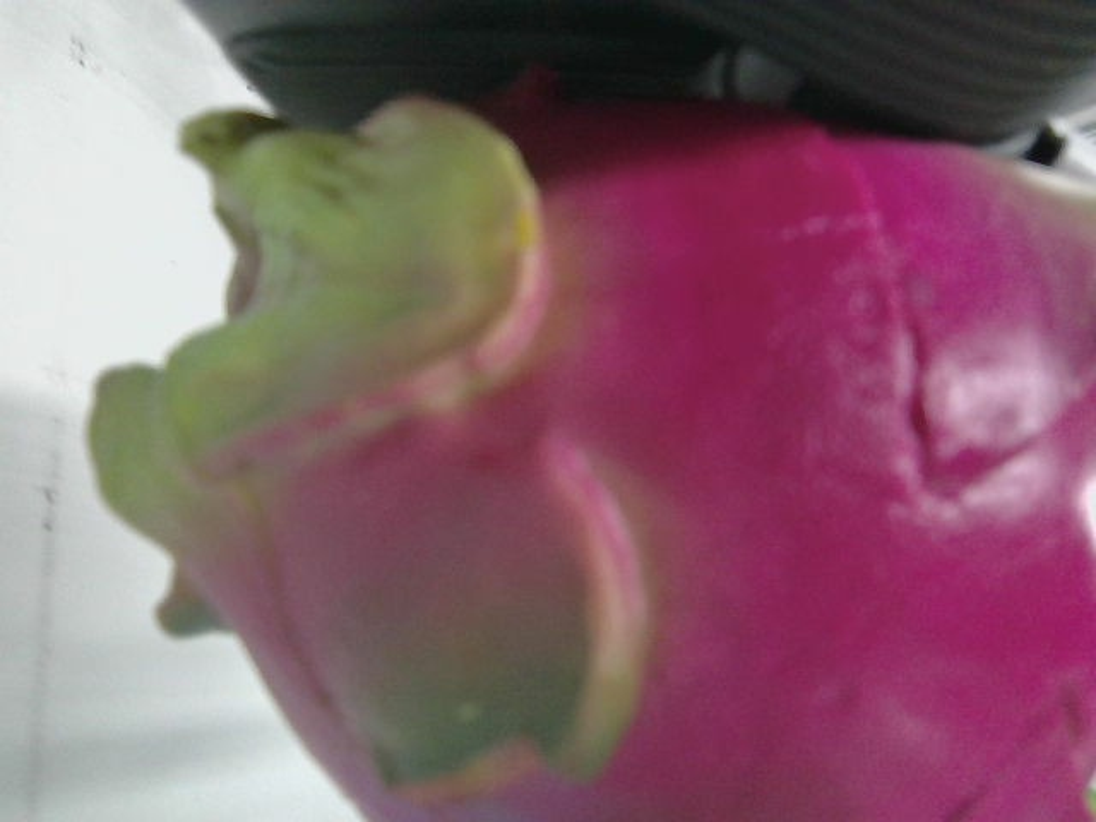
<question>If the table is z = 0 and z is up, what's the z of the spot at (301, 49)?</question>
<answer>28.9 cm.</answer>
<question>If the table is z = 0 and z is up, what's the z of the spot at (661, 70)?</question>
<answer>32.2 cm.</answer>
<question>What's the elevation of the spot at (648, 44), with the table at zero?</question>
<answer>32.2 cm.</answer>
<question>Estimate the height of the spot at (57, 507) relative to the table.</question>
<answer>0.0 cm.</answer>
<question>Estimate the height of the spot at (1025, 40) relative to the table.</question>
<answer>35.2 cm.</answer>
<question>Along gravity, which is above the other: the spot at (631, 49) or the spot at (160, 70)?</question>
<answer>The spot at (631, 49).</answer>
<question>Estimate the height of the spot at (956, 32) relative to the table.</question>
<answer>34.7 cm.</answer>
